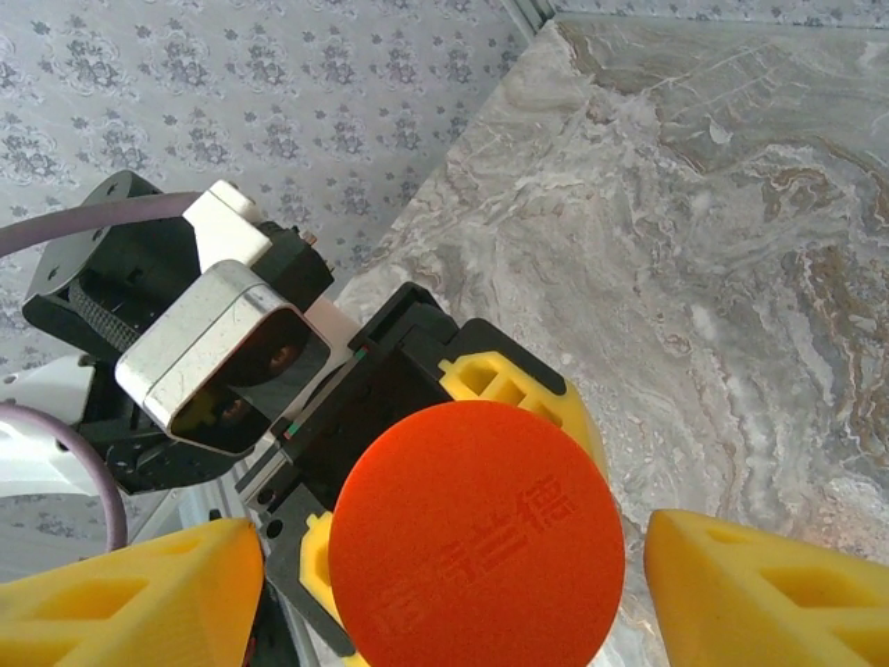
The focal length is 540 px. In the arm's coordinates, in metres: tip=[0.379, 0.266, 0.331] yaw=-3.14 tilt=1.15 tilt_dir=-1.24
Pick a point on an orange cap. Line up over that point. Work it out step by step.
Orange cap: at (477, 538)
Going straight down, the gripper lands at: (452, 539)
Error right in the image ≈ 0.008 m
Error up in the image ≈ -0.002 m
Image right, in the arm's axes = (cos(yaw), sin(yaw)) = (cos(-3.14), sin(-3.14)) = (-1.000, -0.002)
Image up, in the arm's axes = (-sin(yaw), cos(yaw)) = (0.002, -1.000)
Move = error right × image right + error up × image up = 0.008 × (-1.000, -0.002) + (-0.002) × (0.002, -1.000) = (-0.008, 0.002) m
Goal = tip + move = (0.379, 0.266) + (-0.008, 0.002) = (0.371, 0.268) m
Length of the move = √((-0.008)² + 0.002²) = 0.008 m
Already lined up (within 0.02 m)? 0.008 < 0.02, so yes
